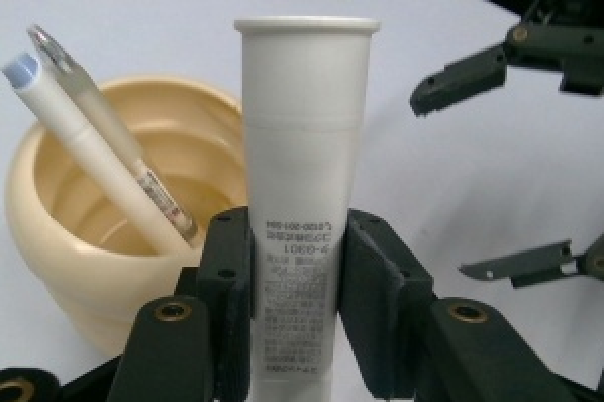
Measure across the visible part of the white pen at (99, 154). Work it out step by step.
Actual size ≈ 1.1 cm
Edge pixels: (84, 168), (108, 147)
Size in the image = √((108 - 84)² + (168 - 147)²) = 32 px
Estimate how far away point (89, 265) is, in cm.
13.2
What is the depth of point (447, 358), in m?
0.06
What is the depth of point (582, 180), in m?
0.32
